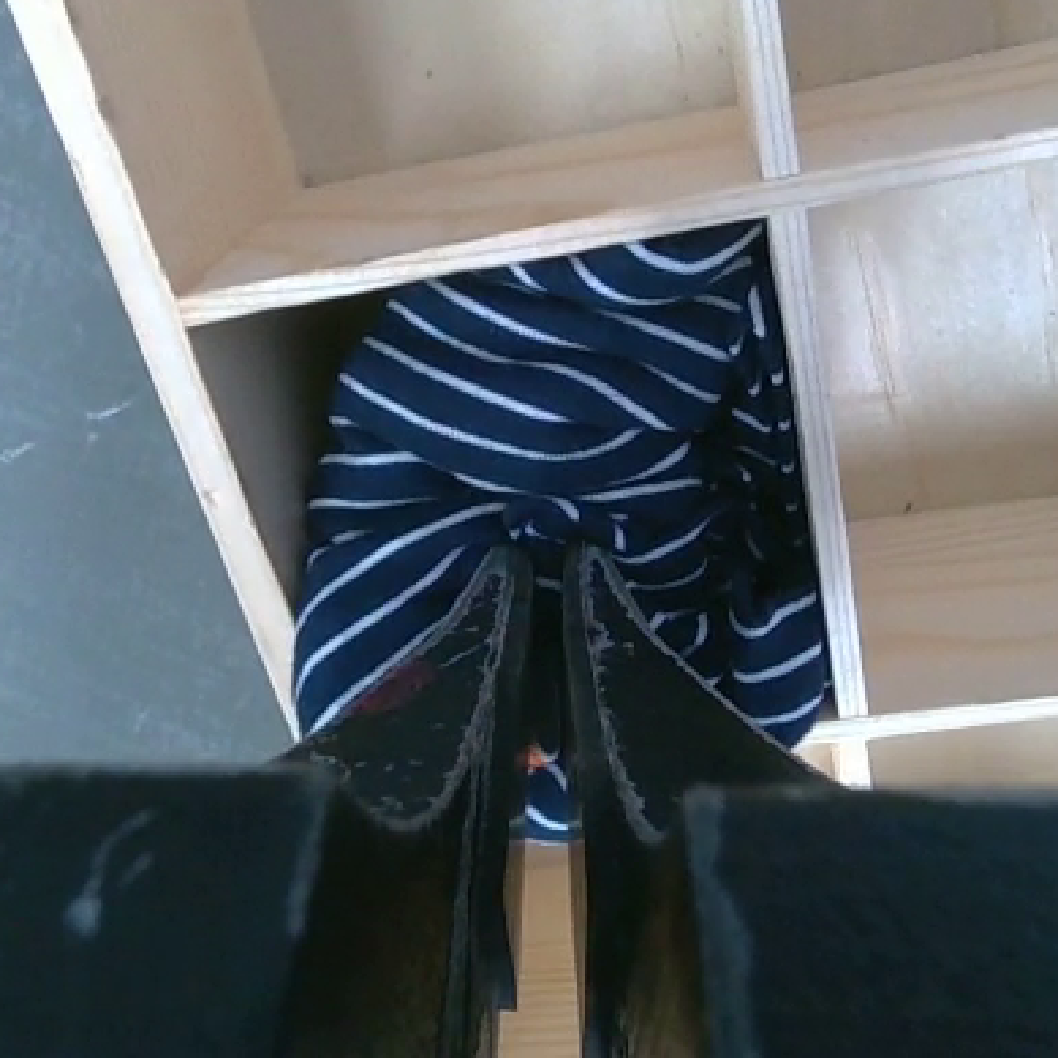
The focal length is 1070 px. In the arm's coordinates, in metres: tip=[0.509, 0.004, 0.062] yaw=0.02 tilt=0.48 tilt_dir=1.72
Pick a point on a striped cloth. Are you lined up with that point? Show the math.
Striped cloth: at (594, 398)
Where the gripper would land: (571, 436)
Error right in the image: about 0.006 m
Error up in the image: about 0.027 m
Image right, in the arm's axes = (cos(yaw), sin(yaw)) = (cos(0.02), sin(0.02)) = (1.000, 0.020)
Image up, in the arm's axes = (-sin(yaw), cos(yaw)) = (-0.020, 1.000)
Move = error right * image right + error up * image up = 0.006 * (1.000, 0.020) + 0.027 * (-0.020, 1.000) = (0.005, 0.027) m
Goal = tip + move = (0.509, 0.004) + (0.005, 0.027) = (0.514, 0.031) m
Distance to move = sqrt(0.005^2 + 0.027^2) = 0.027 m
Lined up (within 0.02 m)? 0.027 >= 0.02, so no
